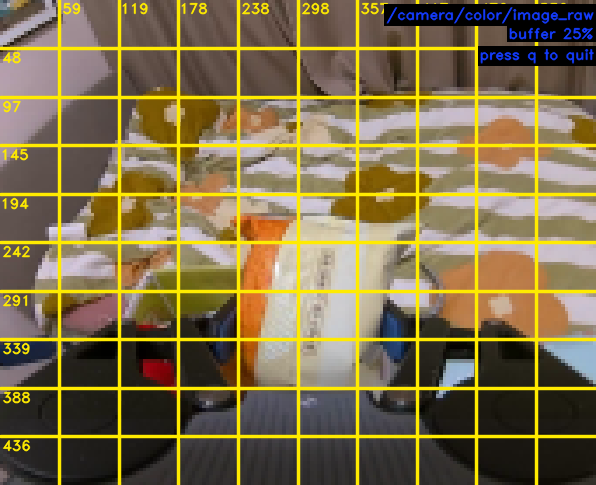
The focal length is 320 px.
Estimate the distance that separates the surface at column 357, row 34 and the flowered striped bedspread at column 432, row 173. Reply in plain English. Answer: The flowered striped bedspread at column 432, row 173 lies at a distance from the surface at column 357, row 34 of about 63.6 cm.
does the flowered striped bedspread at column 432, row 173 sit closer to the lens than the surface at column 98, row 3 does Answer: Yes.
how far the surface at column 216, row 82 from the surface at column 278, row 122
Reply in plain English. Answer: The segment joining the surface at column 216, row 82 and the surface at column 278, row 122 has a length of 48.7 cm.
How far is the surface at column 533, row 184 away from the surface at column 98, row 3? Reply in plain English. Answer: The segment joining the surface at column 533, row 184 and the surface at column 98, row 3 has a length of 181.2 cm.
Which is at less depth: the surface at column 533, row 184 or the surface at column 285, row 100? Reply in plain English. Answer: Between the surface at column 533, row 184 and the surface at column 285, row 100, the one that comes first in depth is the surface at column 533, row 184.
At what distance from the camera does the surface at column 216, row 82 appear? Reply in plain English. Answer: In camera coordinates, the surface at column 216, row 82 has a depth of 129.7 cm.
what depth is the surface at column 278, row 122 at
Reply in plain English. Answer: The range from the camera to the surface at column 278, row 122 is 106.7 cm.
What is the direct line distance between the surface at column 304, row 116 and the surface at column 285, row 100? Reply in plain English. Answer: The segment joining the surface at column 304, row 116 and the surface at column 285, row 100 has a length of 24.1 cm.
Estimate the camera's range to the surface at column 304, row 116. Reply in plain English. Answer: In this image, the depth of the surface at column 304, row 116 is roughly 106.0 cm.
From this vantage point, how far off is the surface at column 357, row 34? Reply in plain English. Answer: The distance between the lens and the surface at column 357, row 34 is 98.4 cm.
